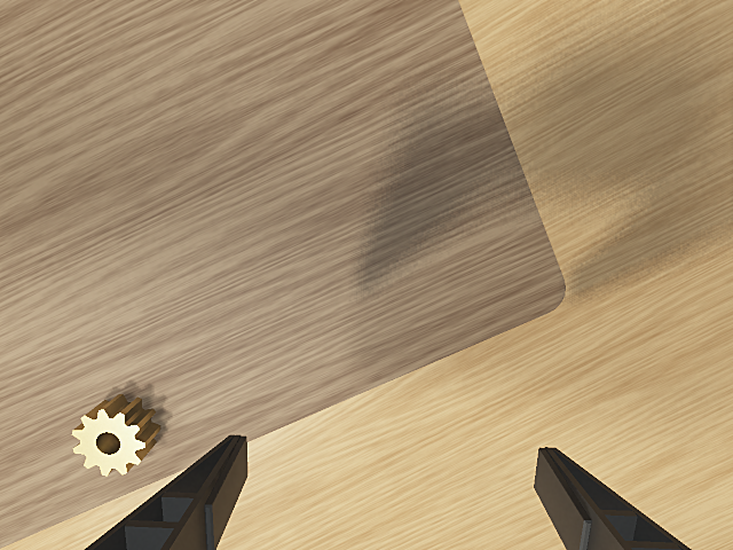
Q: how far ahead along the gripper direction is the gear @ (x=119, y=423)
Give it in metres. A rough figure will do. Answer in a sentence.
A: In the gripper's forward direction, the gap from the tips to the gear @ (x=119, y=423) measures 0.06 metres.
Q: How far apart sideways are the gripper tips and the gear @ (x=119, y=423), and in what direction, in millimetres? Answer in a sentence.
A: The side-to-side move that centers the gripper on the gear @ (x=119, y=423) is 120 millimetres to the left.
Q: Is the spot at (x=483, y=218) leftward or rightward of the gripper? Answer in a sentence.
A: With respect to the fingers, the spot at (x=483, y=218) is located on the right.
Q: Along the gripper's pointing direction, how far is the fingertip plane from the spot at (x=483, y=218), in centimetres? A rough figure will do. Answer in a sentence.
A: Measured along the approach axis, the fingertips are short of the spot at (x=483, y=218) by 8 centimetres.
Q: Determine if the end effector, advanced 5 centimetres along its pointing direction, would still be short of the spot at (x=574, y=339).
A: yep
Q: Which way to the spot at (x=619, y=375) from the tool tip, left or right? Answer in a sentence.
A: The spot at (x=619, y=375) lies to the gripper's right.
